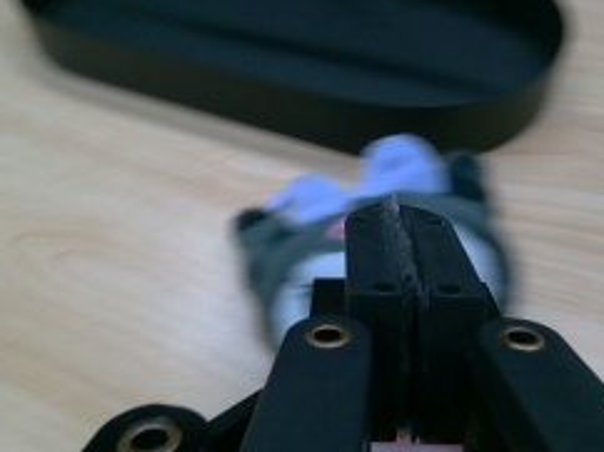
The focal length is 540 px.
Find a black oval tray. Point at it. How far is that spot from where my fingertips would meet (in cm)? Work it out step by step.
Where the fingertips would meet: at (391, 263), depth ≈ 11.2 cm
Black oval tray: at (343, 38), depth ≈ 30.3 cm
Ahead = object depth - fingertip depth = 30.3 - 11.2 = 19.1 cm
Right of the fingertips ≈ -1.2 cm
Down from the fingertips ≈ -11.4 cm
Distance = sqrt(ahead^2 + right^2 + down^2) = sqrt(19.1^2 + (-1.2)^2 + (-11.4)^2) = 22.3 cm
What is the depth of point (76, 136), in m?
0.26
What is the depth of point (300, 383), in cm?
6.3
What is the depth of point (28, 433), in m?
0.17
